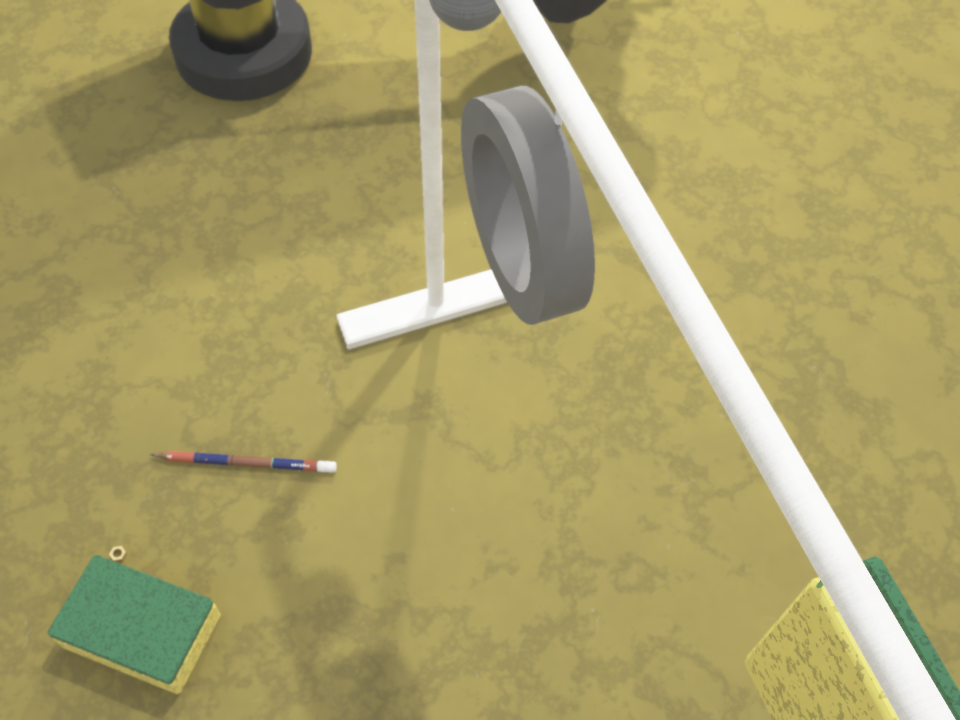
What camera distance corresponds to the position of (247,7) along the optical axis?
932mm

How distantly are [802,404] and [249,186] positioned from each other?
20.00 inches

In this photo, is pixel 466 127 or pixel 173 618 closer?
pixel 466 127

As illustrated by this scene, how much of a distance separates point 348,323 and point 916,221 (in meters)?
0.506

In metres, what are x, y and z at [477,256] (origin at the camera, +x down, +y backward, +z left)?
(-0.088, -0.896, 0.002)

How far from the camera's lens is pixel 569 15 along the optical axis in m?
0.916

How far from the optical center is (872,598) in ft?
1.023

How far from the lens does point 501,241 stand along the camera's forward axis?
20.82 inches

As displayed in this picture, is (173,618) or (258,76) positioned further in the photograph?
(258,76)

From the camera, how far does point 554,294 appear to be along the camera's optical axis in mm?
463

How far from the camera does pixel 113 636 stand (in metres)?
0.688

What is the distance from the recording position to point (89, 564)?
0.714 meters

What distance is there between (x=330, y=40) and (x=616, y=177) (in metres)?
0.709

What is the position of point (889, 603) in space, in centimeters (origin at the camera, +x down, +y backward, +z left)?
(7.9, -33.8, -13.2)

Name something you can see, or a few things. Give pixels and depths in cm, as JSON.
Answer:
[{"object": "sponge", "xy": [135, 623], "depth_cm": 69.3}]

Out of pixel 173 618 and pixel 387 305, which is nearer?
pixel 173 618

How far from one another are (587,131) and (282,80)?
639 mm

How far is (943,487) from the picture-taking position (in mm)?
789
